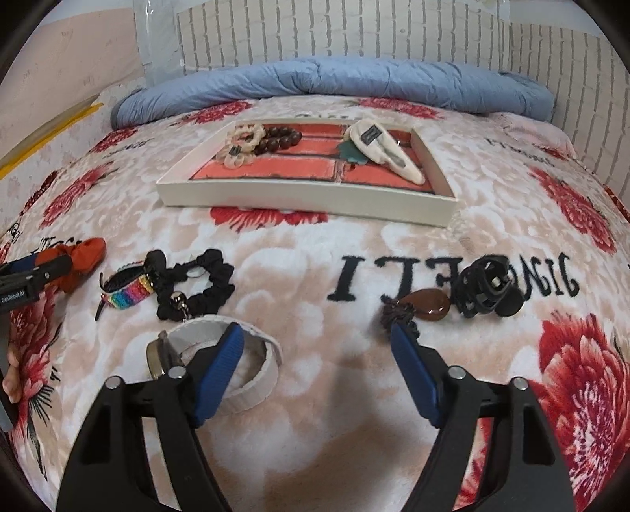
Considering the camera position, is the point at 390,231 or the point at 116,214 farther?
the point at 116,214

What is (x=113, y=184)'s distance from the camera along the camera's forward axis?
13.25 inches

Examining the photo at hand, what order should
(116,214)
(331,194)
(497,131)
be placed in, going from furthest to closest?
(497,131), (116,214), (331,194)

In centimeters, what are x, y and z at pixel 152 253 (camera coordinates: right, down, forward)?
(-13.9, -0.4, 17.2)

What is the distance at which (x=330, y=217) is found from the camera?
0.230m

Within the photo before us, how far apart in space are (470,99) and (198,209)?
3.011 feet

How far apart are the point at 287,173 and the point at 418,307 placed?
0.724 ft

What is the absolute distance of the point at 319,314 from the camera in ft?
0.514

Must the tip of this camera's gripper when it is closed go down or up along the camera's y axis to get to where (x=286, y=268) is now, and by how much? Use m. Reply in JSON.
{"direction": "up", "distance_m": 0.029}

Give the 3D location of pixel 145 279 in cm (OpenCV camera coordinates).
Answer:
(-13.7, 1.7, 15.9)

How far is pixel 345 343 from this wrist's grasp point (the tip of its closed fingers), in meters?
0.026

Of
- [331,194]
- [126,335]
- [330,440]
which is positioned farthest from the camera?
[331,194]

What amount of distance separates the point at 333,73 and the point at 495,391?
902 mm

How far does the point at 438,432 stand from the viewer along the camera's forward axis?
0.305ft

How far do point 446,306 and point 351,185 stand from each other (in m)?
0.128

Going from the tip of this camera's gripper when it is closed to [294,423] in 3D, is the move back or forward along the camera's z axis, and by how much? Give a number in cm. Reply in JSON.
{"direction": "back", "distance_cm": 2.6}

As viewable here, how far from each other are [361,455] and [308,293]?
11.2 cm

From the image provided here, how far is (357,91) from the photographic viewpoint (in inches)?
26.63

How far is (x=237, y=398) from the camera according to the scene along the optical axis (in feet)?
0.319

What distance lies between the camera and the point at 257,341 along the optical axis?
0.129 m

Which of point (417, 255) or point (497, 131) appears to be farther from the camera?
point (497, 131)

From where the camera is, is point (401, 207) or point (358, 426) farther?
point (401, 207)

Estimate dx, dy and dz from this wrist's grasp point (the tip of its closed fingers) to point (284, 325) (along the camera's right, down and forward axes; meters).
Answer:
(-0.021, 0.007, 0.022)

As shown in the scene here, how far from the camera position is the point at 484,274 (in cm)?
12.6

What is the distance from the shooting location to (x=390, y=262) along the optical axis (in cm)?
18.9

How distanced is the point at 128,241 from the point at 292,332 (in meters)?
0.225

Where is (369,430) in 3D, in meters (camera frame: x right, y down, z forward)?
(0.028, 0.088, 0.099)
